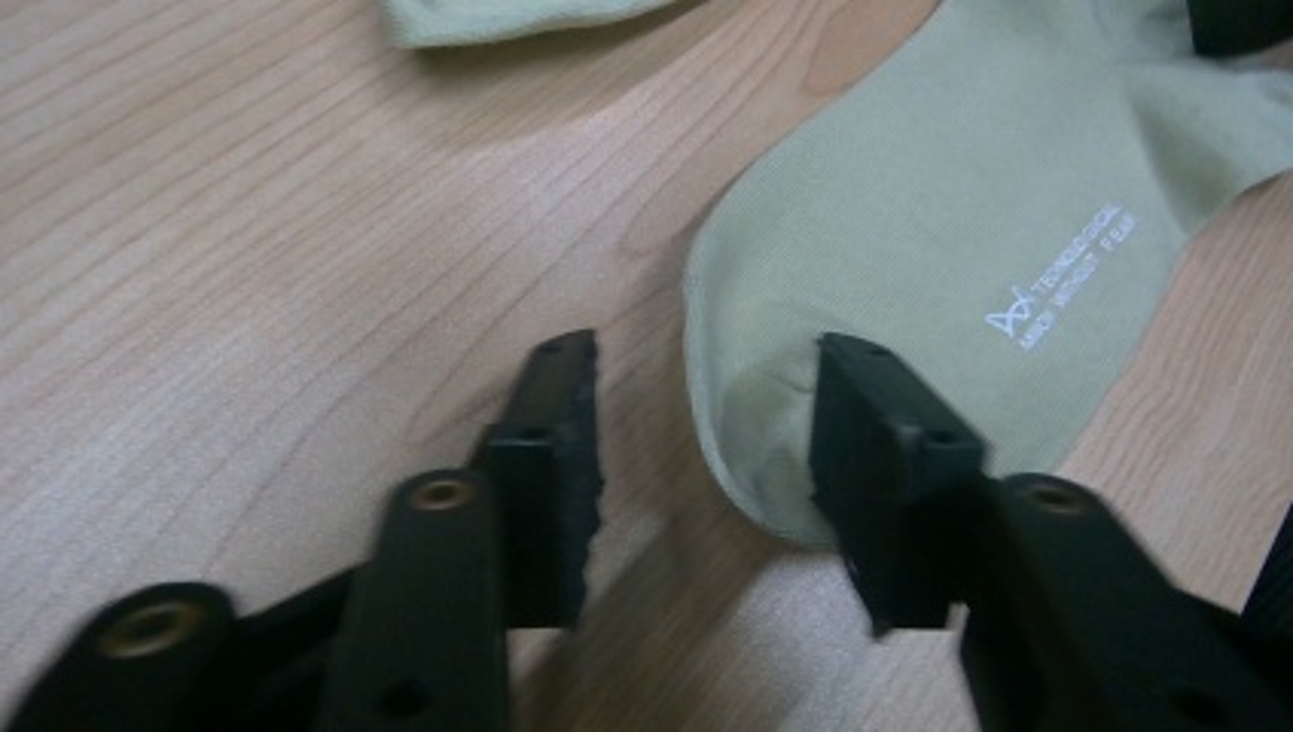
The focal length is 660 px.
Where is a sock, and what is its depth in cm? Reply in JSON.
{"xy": [962, 221], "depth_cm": 13.5}
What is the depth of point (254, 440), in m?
0.102
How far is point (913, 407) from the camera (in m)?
0.077
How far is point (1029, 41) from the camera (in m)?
0.154
